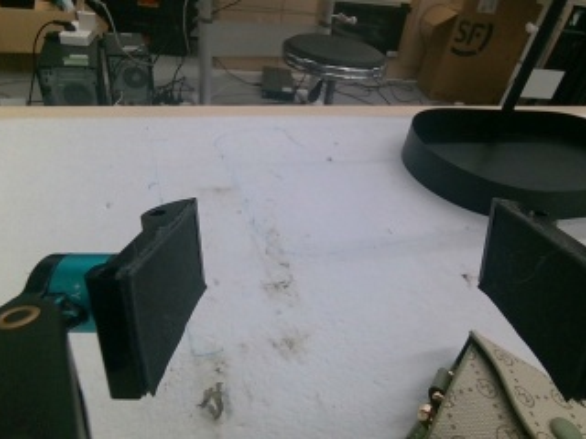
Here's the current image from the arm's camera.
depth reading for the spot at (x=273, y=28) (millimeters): 1844
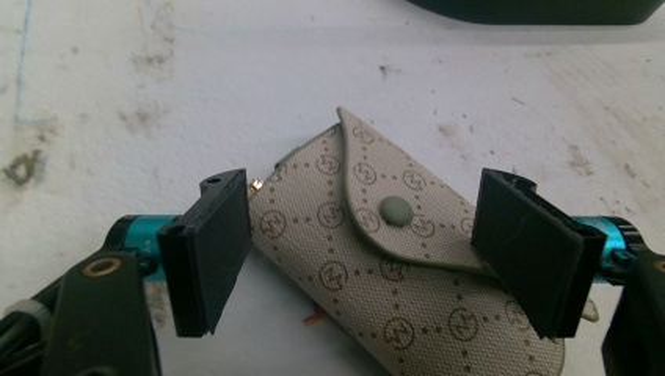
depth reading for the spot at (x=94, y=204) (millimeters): 121
